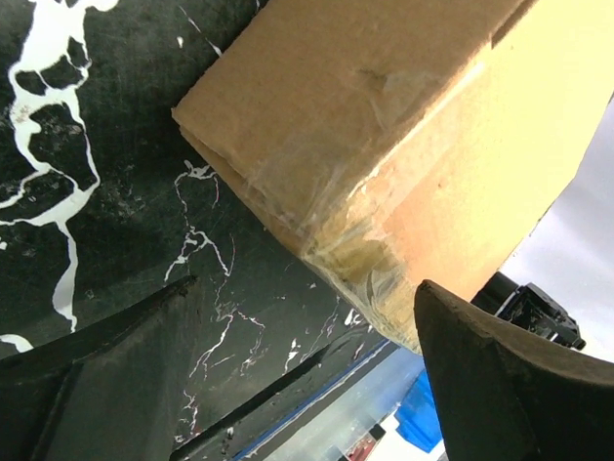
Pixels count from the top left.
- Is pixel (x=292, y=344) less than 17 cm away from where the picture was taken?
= no
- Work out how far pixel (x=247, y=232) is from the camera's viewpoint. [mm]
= 181
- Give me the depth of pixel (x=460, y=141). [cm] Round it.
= 11
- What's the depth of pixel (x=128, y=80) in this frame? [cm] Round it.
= 11
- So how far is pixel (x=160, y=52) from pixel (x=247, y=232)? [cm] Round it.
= 9
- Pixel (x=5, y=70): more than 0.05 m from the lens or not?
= yes
